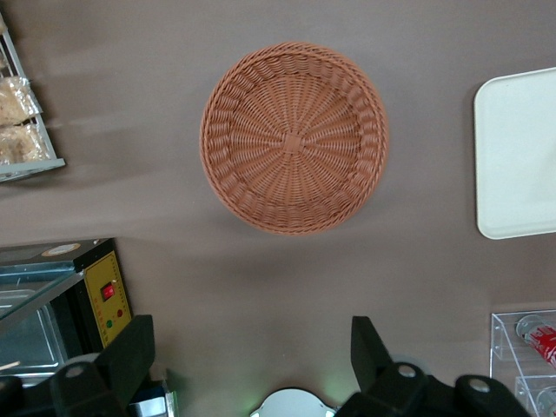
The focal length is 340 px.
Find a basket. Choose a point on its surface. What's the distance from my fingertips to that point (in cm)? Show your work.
Where the fingertips would meet: pixel (255, 321), depth ≈ 16.3 cm
Basket: pixel (228, 186), depth ≈ 56.8 cm
Ahead = object depth − fingertip depth = 56.8 − 16.3 = 40.5 cm
Right of the fingertips ≈ -7.4 cm
Down from the fingertips ≈ -9.7 cm
Straight-line distance = √(ahead² + right² + down²) = √(40.5² + (-7.4)² + (-9.7)²) = 42.3 cm
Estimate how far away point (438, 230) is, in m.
0.592
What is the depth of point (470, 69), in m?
0.525
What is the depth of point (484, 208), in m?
0.575
